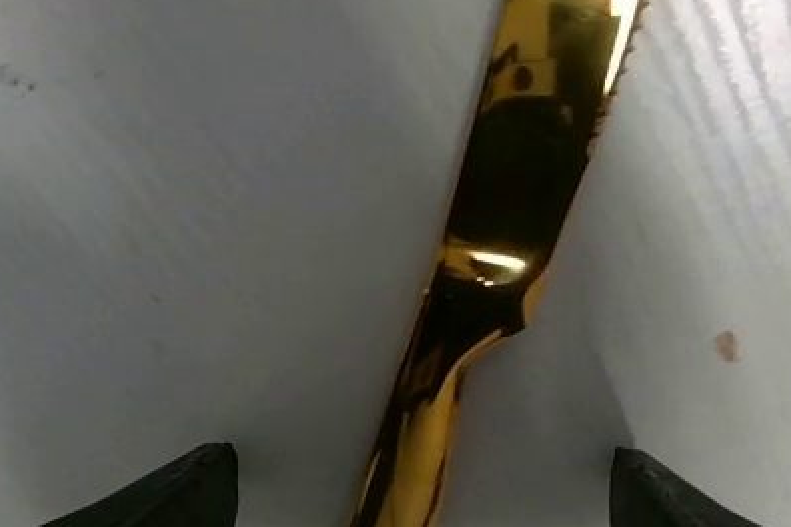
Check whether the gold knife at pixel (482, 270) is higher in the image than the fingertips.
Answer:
Yes.
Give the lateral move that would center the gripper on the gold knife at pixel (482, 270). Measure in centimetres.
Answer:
Right by 1.1 centimeters.
